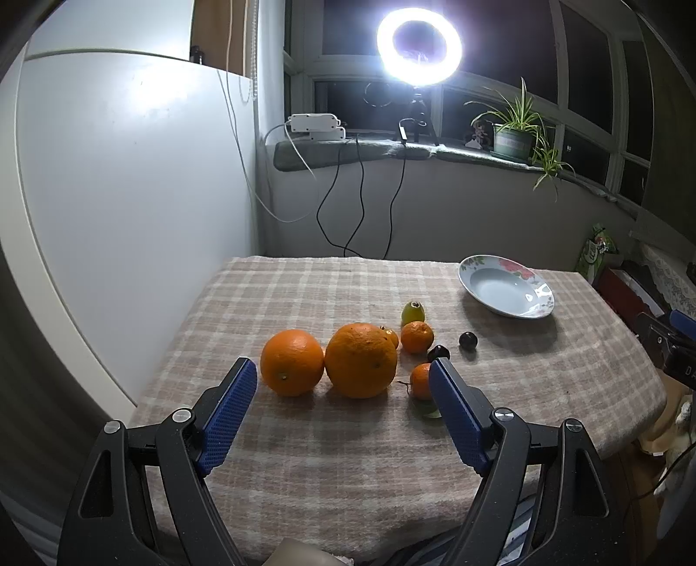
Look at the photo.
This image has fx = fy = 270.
In the camera image, which way should you not move to go from the dark fruit at column 467, row 341 toward the big orange at column 361, row 354, left or right? right
Which side of the image centre is crowded by the dark fruit at column 467, row 341, right or left? right
